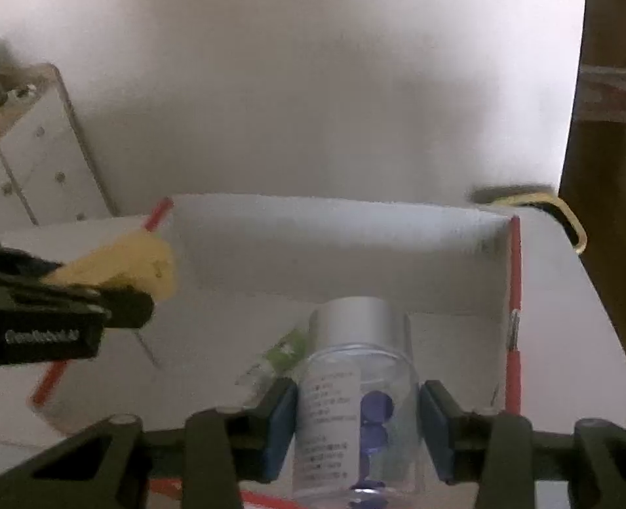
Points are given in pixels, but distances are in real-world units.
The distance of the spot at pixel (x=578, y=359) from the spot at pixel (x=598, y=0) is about 2590mm.
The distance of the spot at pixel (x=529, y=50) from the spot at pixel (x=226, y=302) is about 912mm.
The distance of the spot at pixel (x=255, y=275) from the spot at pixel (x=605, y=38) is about 2704mm.
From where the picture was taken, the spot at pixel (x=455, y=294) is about 365mm away.
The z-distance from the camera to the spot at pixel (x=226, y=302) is 426mm.
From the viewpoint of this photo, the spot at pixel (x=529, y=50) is 947mm away.
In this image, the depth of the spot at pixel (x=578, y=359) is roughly 327mm.
